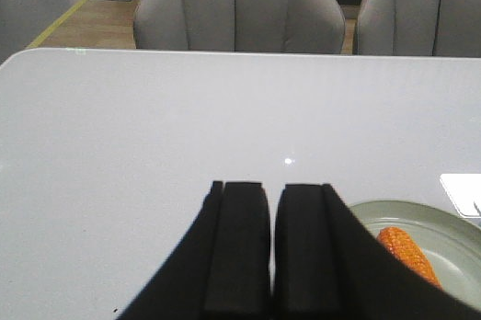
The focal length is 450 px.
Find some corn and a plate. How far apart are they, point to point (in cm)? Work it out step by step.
Corn: pixel (396, 240), depth: about 40.7 cm
Plate: pixel (478, 271), depth: about 42.7 cm
Difference in the image plane: about 8.9 cm
Depth difference = 42.7 - 40.7 = 2.0 cm
Total distance = sqrt(difference in the image plane^2 + depth difference^2) = sqrt(8.9^2 + 2.0^2) = 9.1 cm
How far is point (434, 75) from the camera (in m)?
0.829
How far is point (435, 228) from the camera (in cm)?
46.8
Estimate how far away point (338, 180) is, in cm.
54.9
